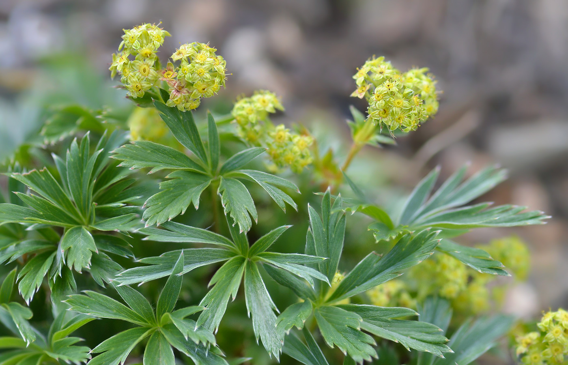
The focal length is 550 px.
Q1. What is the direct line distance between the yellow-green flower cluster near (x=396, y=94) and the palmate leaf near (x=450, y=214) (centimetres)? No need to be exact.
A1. Roughly 3 cm.

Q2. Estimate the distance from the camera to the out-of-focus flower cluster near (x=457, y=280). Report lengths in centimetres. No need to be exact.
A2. Close to 12 cm.

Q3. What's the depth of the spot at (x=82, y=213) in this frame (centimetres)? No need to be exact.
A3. The spot at (x=82, y=213) sits about 11 cm away.

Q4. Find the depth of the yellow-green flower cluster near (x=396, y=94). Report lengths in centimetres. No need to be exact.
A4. About 10 cm.

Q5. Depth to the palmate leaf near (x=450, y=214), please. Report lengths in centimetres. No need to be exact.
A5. Somewhere near 12 cm.

